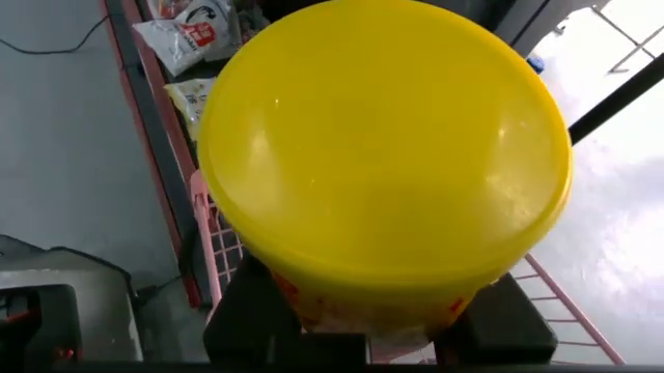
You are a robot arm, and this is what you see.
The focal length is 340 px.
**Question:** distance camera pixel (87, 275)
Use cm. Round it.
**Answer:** ~68 cm.

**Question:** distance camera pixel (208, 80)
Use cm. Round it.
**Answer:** ~61 cm.

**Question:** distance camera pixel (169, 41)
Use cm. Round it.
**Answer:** ~61 cm.

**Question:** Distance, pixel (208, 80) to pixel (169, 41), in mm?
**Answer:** ~102 mm.

